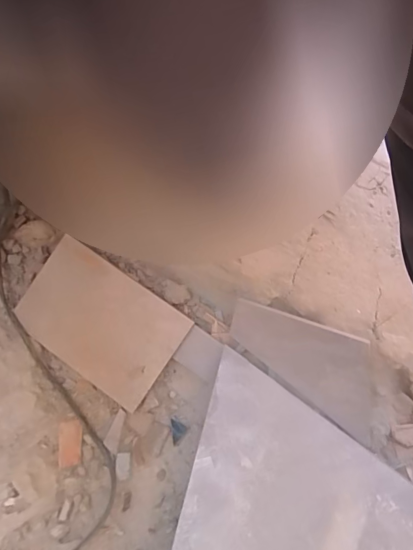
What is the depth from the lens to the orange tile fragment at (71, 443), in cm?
50.4
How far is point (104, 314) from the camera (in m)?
0.535
